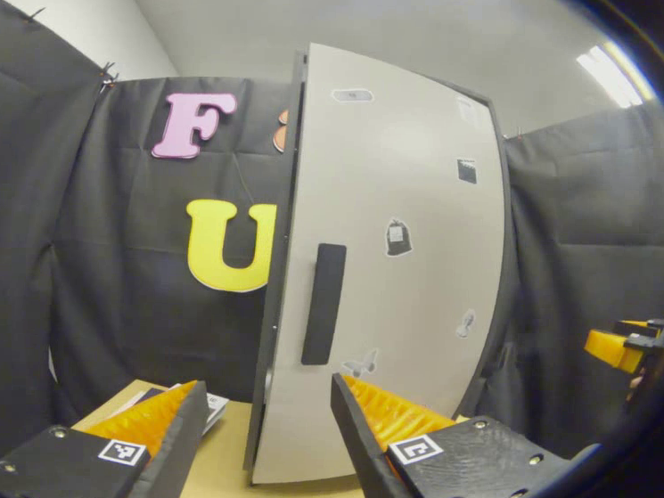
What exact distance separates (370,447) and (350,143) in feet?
1.300

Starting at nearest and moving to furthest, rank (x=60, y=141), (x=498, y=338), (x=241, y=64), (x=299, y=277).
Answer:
(x=299, y=277)
(x=60, y=141)
(x=498, y=338)
(x=241, y=64)

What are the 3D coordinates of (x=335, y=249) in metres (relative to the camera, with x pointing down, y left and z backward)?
(0.001, -0.005, -0.360)

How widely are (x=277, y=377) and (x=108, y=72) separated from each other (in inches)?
64.61

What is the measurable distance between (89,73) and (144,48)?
1742 millimetres

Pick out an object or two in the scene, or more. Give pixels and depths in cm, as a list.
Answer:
- dark handle [323, 304]: 35.5 cm
- cabinet [302, 276]: 36.0 cm

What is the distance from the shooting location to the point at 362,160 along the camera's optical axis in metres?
0.388

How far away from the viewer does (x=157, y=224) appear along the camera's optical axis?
82.6 cm

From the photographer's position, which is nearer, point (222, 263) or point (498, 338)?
point (222, 263)

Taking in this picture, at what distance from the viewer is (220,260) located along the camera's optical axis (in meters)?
0.855

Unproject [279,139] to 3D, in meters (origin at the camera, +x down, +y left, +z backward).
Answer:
(-0.483, 0.187, -1.013)

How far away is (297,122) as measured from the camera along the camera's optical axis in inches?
14.94

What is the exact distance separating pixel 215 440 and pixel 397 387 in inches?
22.46

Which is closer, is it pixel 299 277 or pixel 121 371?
pixel 299 277

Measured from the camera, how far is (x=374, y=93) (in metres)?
0.404

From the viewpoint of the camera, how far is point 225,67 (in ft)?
8.251

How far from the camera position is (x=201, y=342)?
81.7cm

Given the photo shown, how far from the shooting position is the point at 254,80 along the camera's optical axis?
1045 mm
